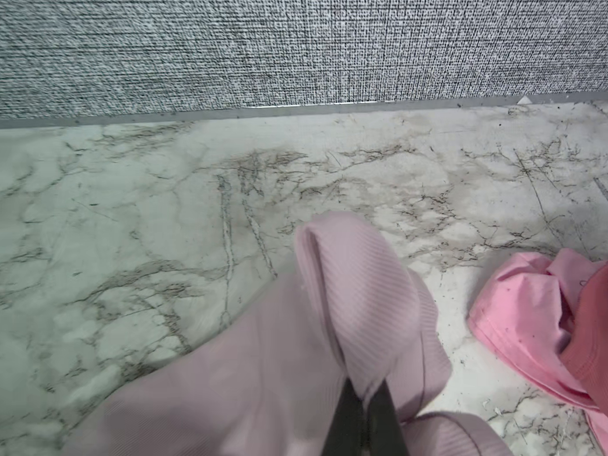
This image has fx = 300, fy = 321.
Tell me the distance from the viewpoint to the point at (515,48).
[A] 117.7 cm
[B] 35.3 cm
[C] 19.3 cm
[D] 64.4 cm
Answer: [B]
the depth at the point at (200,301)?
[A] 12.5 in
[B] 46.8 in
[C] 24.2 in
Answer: [A]
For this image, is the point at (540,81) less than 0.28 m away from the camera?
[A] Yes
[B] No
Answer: [B]
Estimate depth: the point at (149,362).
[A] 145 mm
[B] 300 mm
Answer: [B]
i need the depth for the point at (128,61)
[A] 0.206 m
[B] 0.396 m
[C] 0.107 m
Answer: [B]
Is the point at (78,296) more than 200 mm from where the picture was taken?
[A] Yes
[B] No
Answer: [A]
